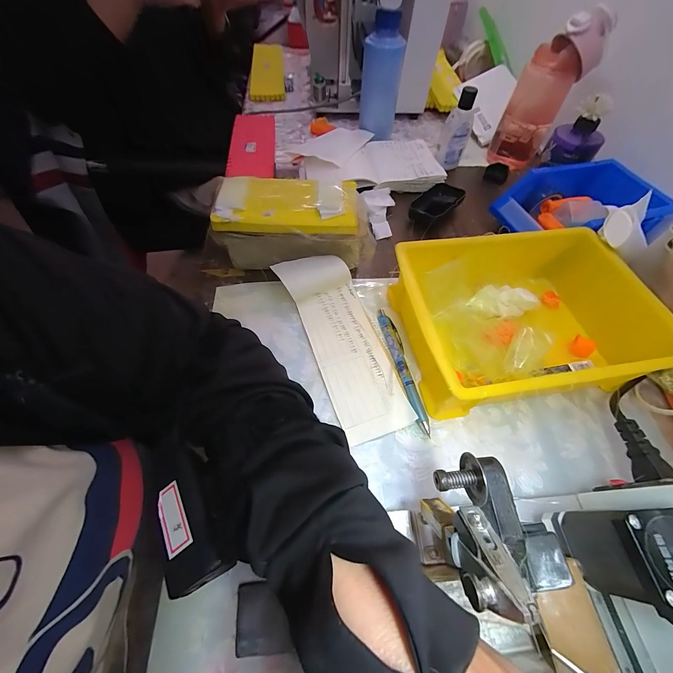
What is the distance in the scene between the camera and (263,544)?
0.109m

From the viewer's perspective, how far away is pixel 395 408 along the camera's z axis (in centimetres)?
28.4

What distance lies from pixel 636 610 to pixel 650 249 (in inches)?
13.14

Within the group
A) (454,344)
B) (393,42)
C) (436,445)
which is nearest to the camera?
(436,445)

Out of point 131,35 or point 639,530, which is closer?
point 639,530

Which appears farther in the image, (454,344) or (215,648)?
(454,344)

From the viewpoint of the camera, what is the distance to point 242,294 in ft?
1.196

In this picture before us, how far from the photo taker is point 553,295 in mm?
358

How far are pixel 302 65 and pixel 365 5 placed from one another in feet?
0.954

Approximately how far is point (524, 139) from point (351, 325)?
0.575m

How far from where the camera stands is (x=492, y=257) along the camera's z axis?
33.1cm

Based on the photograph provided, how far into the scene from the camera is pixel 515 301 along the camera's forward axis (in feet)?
1.109

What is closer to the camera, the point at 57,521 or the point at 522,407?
the point at 57,521

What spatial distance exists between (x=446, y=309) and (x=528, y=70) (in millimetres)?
431

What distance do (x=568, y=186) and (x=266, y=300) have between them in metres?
0.464

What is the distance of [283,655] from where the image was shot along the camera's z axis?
199 mm

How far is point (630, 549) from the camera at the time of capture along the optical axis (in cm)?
15.4

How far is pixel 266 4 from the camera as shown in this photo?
47.77 inches

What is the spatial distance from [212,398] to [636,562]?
9.53 inches

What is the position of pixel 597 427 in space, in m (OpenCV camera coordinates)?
(0.264, 0.092, 0.295)

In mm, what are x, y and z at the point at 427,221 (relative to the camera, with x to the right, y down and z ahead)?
(137, -173, 440)

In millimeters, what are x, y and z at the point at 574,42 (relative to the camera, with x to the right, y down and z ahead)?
(337, -416, 413)

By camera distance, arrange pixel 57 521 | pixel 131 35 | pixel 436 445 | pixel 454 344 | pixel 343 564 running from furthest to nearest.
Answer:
pixel 131 35 > pixel 454 344 > pixel 436 445 > pixel 57 521 > pixel 343 564
